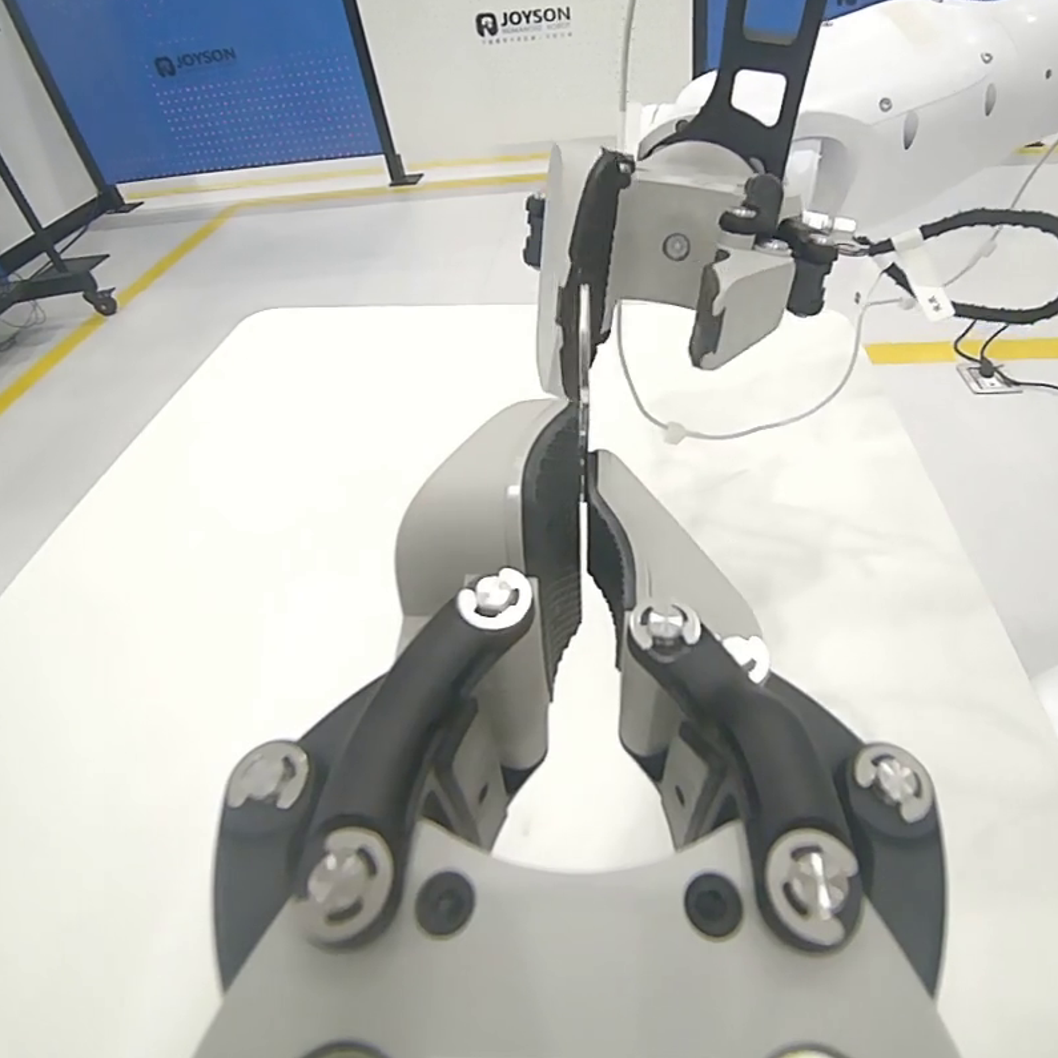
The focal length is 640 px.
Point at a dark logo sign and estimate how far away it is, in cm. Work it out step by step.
Pixel: (540, 23)
Edges: (477, 29), (569, 20)
Size in pixels = √((569 − 477)² + (29 − 20)²) = 92 px
Physical size ≈ 40.3 cm
Distance from the camera = focal length × physical size ÷ size in pixels = 640 × 40.3 ÷ 92 = 280.3 cm
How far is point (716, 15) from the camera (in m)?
2.687
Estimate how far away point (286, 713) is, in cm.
31.9
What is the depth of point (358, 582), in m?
0.381
